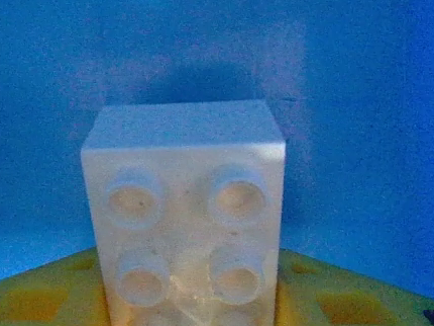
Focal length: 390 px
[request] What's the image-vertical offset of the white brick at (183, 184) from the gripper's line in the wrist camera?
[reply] Around 34 mm up, I think.
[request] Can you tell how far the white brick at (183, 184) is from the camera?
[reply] That's 65 mm.
